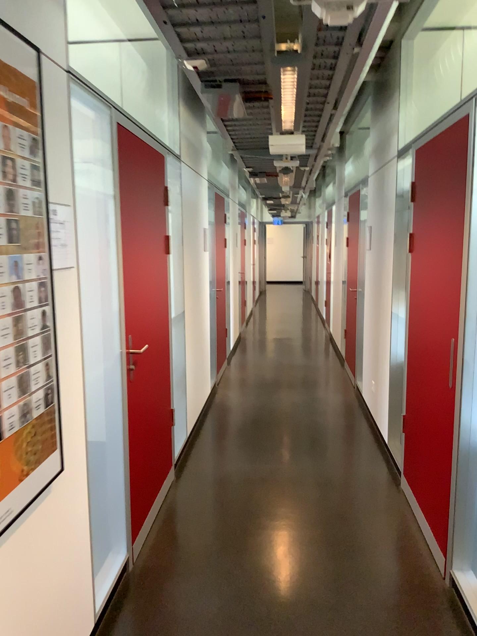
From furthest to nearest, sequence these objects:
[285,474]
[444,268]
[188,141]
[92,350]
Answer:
[188,141]
[285,474]
[444,268]
[92,350]

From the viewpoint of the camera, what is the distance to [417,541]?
2.78 meters

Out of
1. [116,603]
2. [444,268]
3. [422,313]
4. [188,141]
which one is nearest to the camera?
[116,603]

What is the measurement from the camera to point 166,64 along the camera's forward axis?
3.74 m

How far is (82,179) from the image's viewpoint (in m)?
2.03

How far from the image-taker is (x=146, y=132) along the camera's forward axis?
266 cm

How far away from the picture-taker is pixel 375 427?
14.0 ft

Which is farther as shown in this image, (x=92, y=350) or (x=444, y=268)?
(x=444, y=268)

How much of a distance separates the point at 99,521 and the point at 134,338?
89 cm

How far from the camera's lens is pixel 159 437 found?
3141 mm

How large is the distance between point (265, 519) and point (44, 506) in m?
1.69

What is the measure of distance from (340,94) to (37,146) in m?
1.64

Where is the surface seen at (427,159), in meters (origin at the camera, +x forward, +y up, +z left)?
(2.57, 0.74, -0.92)

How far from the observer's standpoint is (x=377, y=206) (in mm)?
4141

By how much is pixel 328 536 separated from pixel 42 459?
5.99 ft

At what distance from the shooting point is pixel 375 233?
4176 millimetres

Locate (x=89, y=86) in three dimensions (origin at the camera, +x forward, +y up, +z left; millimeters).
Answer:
(2010, 851, 562)

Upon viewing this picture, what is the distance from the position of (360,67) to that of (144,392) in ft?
6.17

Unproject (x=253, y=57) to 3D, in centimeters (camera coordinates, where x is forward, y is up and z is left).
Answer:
(211, 101, -6)

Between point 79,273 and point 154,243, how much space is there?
1017 mm

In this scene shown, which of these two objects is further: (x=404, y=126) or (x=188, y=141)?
(x=188, y=141)

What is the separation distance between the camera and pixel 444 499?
243 cm
